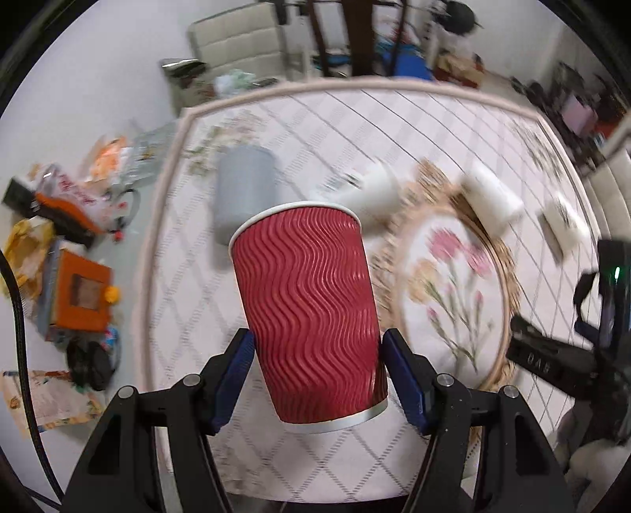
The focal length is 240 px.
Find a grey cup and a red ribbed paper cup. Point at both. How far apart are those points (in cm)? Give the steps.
Grey cup: pixel (246, 171), depth ≈ 23.9 cm
Red ribbed paper cup: pixel (299, 257), depth ≈ 10.2 cm
Difference in the image plane ≈ 12.1 cm
Depth difference = 23.9 - 10.2 = 13.7 cm
Total distance = sqrt(difference in the image plane^2 + depth difference^2) = sqrt(12.1^2 + 13.7^2) = 18.3 cm
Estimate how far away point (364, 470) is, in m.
0.209
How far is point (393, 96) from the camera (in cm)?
35.6
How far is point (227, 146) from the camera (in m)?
0.352
